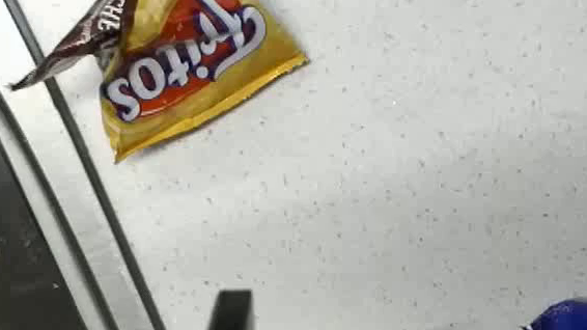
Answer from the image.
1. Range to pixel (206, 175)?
About 45.4 cm
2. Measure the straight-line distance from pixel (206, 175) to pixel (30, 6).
About 13.6 cm
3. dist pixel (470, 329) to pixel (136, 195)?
About 22.2 cm
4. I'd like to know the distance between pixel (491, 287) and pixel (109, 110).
About 24.7 cm
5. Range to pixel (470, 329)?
About 46.4 cm
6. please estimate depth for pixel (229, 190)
About 45.6 cm
